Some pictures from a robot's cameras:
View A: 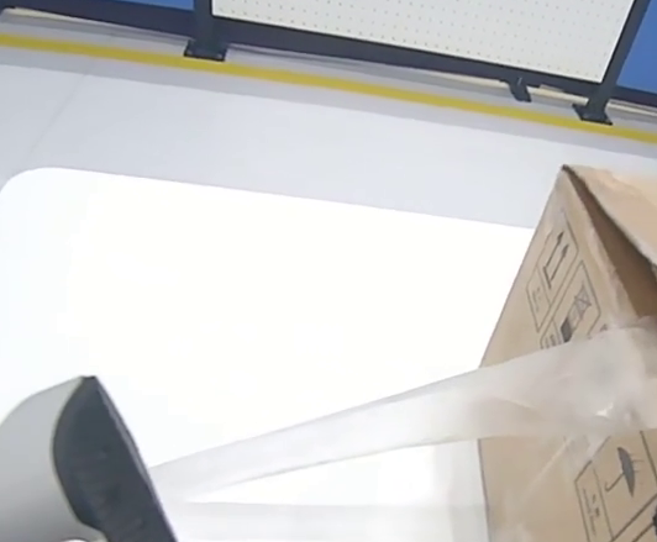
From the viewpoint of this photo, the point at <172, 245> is 0.47 metres away.
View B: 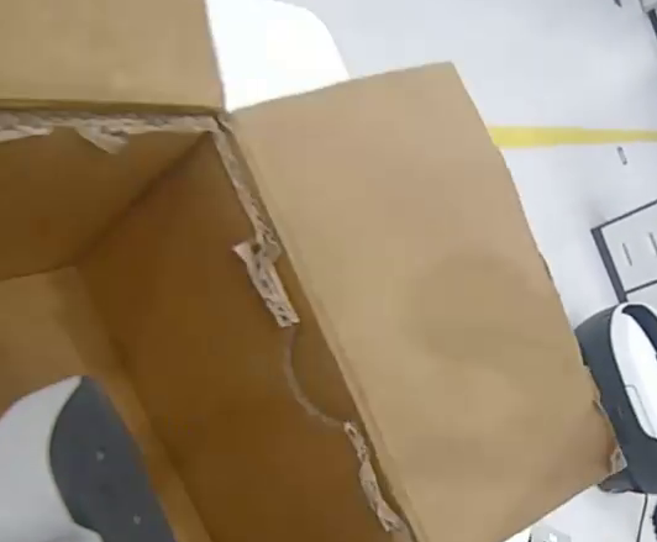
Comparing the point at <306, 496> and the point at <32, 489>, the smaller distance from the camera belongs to the point at <32, 489>.
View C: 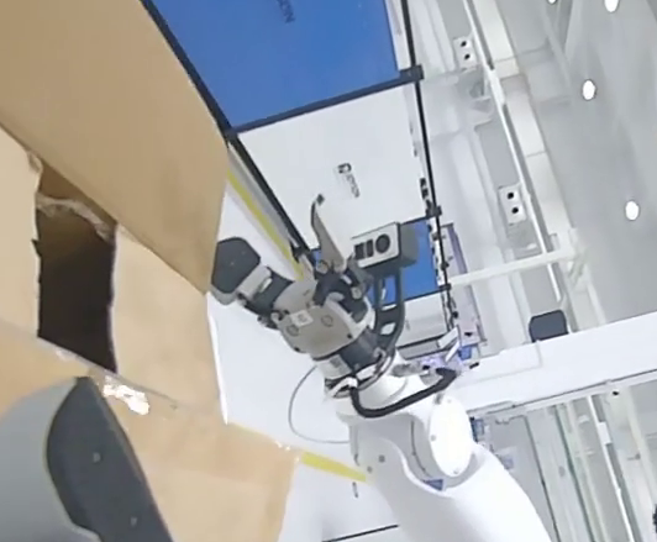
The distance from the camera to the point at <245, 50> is 2.93 metres.
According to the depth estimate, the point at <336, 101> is 3.27 metres from the camera.
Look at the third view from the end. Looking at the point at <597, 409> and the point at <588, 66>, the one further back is the point at <588, 66>.
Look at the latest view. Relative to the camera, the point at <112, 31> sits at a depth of 0.35 metres.
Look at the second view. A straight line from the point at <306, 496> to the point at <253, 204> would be 0.14 metres long.
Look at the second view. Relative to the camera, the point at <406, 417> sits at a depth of 0.25 metres.
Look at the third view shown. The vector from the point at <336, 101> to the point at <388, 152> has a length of 0.53 metres.
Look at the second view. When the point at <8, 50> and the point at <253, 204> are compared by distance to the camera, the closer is the point at <8, 50>.
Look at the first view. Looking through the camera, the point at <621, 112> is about 2.44 metres away.
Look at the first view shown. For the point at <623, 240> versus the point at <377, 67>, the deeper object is the point at <377, 67>.
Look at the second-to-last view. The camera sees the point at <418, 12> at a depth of 2.36 metres.
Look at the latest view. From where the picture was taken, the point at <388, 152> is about 3.66 metres away.
